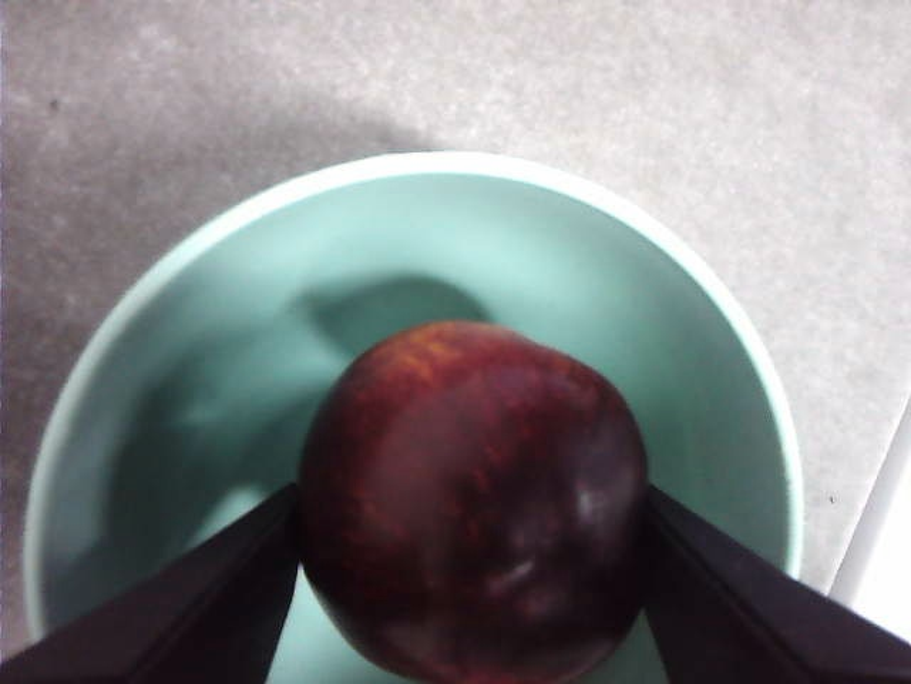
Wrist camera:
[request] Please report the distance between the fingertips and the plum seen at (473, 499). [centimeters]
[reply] 3.6
